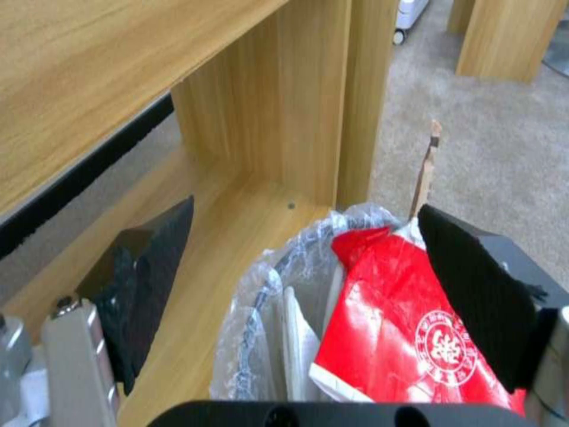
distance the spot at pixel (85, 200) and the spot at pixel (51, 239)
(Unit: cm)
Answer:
approximately 11.6 cm
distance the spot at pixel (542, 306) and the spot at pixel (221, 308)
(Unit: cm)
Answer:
approximately 40.5 cm
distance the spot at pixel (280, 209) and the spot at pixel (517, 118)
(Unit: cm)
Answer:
approximately 79.7 cm
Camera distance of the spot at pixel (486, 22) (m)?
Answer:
approximately 0.890 m
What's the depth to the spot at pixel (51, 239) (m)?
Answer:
approximately 0.666 m
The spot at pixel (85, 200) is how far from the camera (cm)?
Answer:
approximately 75.4 cm
